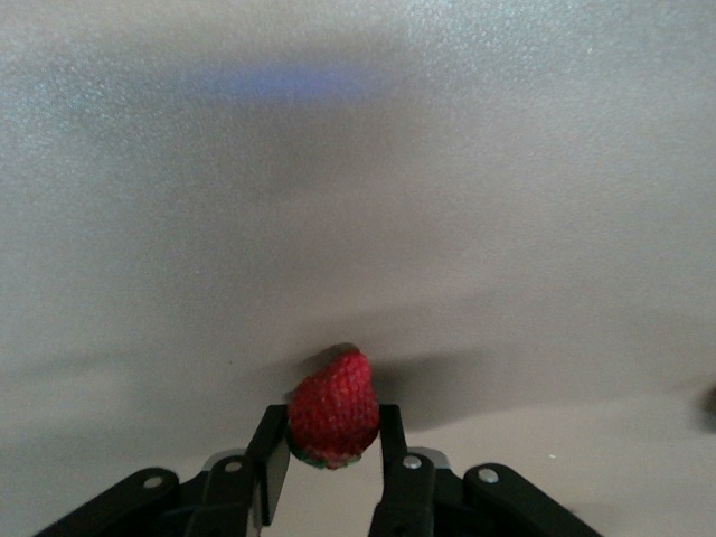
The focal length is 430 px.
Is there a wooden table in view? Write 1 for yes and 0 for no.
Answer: 0
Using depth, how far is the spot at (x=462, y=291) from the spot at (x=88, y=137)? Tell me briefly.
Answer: It's about 12 cm.
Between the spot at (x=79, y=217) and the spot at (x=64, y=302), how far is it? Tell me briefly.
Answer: ~3 cm
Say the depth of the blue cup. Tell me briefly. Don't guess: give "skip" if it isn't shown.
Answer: skip
